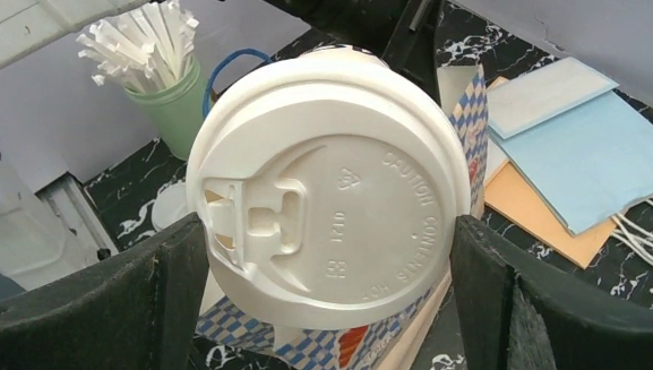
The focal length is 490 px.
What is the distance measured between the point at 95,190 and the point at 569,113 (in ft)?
2.44

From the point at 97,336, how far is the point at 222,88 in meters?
0.83

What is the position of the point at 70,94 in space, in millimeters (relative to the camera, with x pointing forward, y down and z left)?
(740, -134, 378)

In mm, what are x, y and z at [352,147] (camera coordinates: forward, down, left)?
(133, -10, -7)

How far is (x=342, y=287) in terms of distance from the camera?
0.15m

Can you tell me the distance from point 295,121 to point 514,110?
25.82 inches

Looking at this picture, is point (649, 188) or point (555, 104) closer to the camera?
point (649, 188)

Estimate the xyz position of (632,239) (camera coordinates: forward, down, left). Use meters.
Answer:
(0.598, 0.069, -0.387)

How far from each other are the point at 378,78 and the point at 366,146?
0.02m

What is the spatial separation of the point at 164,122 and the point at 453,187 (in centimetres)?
65.2

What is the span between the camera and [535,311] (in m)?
0.08

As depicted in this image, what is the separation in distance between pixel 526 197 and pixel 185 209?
47.9 centimetres

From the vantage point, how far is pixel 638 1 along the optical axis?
2.088ft

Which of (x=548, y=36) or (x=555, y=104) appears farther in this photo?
(x=548, y=36)

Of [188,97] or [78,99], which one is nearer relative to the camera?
[188,97]

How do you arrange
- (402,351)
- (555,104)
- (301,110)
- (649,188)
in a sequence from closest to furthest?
(301,110) < (402,351) < (649,188) < (555,104)

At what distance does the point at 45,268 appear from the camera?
1.560 feet

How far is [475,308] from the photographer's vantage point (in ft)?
0.38

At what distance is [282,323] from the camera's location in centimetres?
15.7

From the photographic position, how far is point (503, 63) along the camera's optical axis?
0.79 m

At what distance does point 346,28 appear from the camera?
0.34m

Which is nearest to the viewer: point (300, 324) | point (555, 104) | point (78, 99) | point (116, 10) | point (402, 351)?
point (300, 324)

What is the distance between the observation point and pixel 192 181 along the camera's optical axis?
0.14 meters
